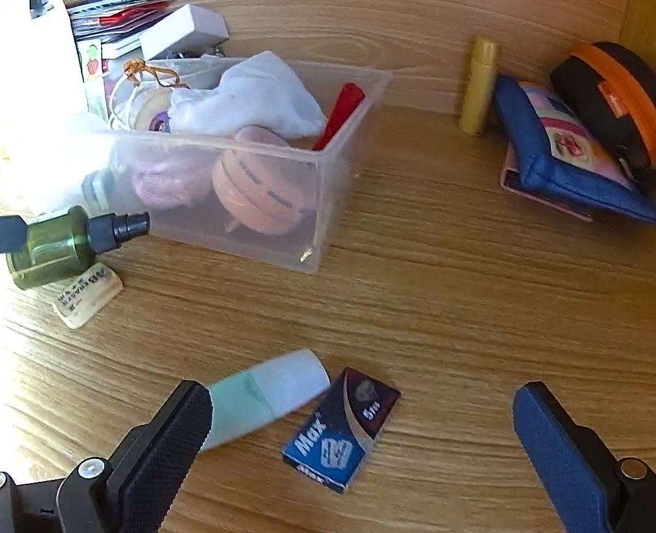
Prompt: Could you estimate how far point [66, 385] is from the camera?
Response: 0.155 m

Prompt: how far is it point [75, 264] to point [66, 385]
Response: 0.071 m

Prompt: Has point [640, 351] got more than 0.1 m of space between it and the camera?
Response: yes

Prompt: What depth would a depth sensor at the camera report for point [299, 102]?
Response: 0.230 m

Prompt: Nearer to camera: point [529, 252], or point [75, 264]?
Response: point [75, 264]

